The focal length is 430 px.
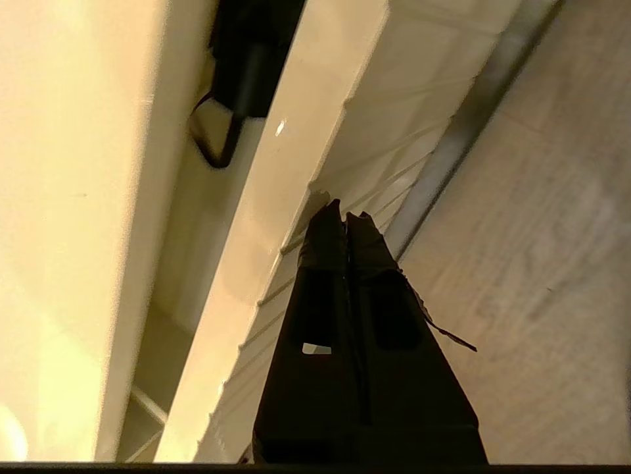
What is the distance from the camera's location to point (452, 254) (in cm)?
54.8

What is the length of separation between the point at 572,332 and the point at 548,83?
294 millimetres

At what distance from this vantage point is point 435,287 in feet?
1.901

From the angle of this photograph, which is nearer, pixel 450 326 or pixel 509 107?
pixel 509 107

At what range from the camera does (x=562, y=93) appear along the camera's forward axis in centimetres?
40.0

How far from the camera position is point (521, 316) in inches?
21.14

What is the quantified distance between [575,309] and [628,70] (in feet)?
0.867

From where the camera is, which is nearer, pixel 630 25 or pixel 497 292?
pixel 630 25

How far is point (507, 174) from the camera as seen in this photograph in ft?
1.473

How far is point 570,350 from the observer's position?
524 millimetres

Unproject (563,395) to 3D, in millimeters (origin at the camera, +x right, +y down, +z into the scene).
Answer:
(316, 202, 548)

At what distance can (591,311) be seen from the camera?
49.6 centimetres

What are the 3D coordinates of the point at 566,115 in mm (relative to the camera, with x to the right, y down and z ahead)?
(233, -113, 403)

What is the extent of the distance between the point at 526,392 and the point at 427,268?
21.1 centimetres

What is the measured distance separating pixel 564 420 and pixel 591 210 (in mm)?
294

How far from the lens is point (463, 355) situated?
59.6 centimetres
